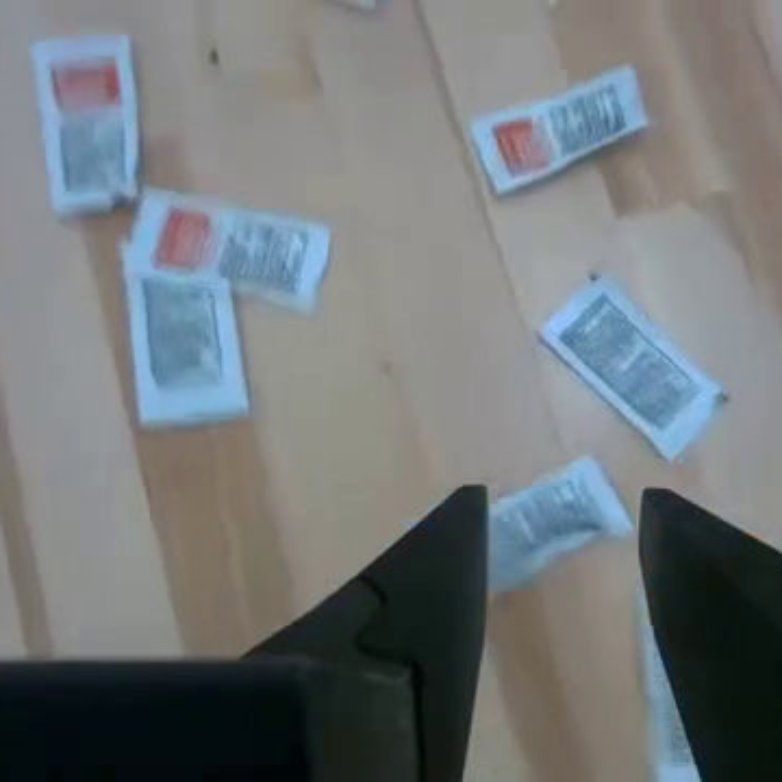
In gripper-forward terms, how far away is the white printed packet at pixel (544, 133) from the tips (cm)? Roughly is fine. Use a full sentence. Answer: For the fingertips to be even with the white printed packet at pixel (544, 133), the arm must advance 17 cm.
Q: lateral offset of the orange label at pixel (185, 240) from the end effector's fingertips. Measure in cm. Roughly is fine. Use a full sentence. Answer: Taken left-right from the claw, the orange label at pixel (185, 240) is located 12 cm to the left.
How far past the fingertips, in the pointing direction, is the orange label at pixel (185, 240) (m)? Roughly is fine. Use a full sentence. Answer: Counting only the direction the gripper points, the orange label at pixel (185, 240) is ahead of the jaw tips by 0.14 m.
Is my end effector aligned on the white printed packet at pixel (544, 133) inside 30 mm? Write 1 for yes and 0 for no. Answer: 0
